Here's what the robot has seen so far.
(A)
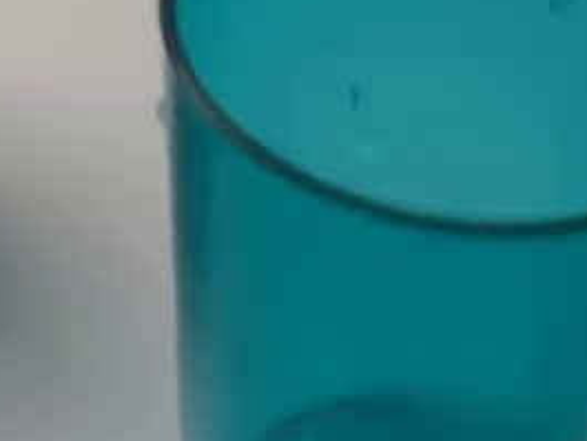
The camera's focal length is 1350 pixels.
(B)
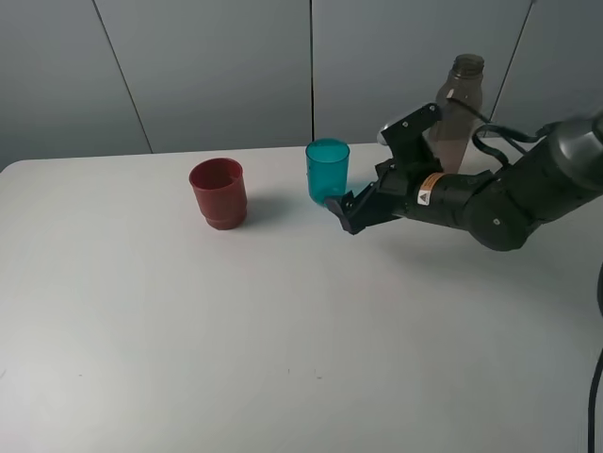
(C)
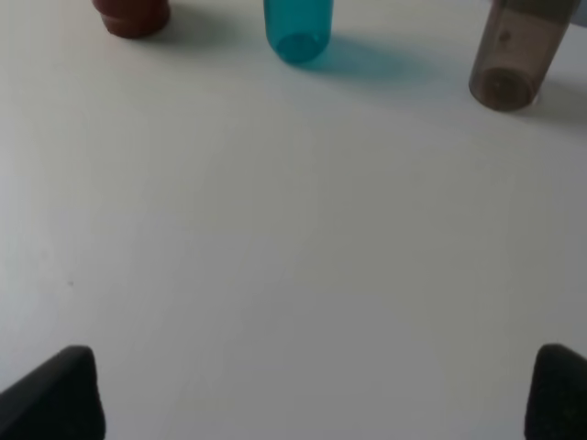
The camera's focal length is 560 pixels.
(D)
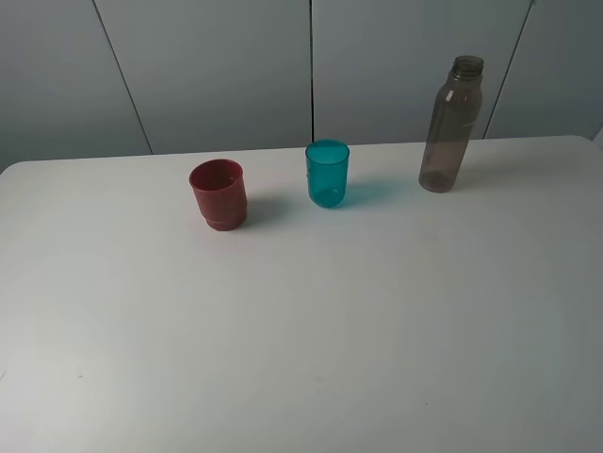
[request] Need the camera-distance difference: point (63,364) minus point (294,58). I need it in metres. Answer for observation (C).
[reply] -0.351 meters
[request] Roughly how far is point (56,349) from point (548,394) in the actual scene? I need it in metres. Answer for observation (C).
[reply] 0.296 meters
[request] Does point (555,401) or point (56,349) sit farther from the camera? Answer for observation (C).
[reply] Point (56,349)
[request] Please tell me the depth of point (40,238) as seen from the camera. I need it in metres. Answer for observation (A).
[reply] 0.309 meters
